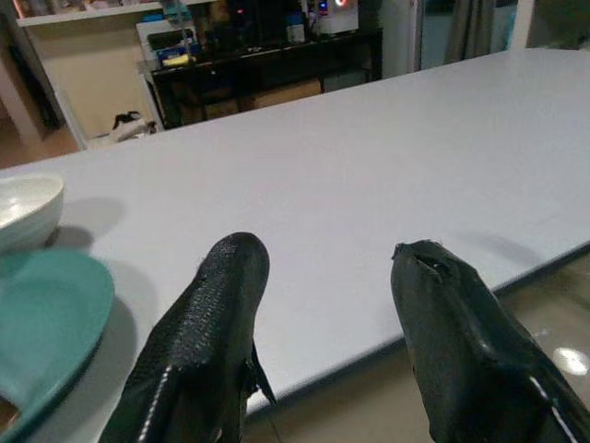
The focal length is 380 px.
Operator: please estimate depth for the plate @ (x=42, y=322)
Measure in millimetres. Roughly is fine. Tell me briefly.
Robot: The depth is 277 mm.
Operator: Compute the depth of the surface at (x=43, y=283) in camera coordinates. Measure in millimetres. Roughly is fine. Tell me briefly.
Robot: The depth is 307 mm.
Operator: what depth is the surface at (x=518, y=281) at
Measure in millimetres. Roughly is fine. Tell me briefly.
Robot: That's 270 mm.
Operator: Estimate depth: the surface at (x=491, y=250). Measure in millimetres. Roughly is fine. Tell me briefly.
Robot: About 301 mm from the camera.
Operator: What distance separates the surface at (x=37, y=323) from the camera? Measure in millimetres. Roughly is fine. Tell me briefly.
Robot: It's about 278 mm away.
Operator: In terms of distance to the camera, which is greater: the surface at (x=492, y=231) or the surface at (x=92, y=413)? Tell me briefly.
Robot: The more distant is the surface at (x=492, y=231).
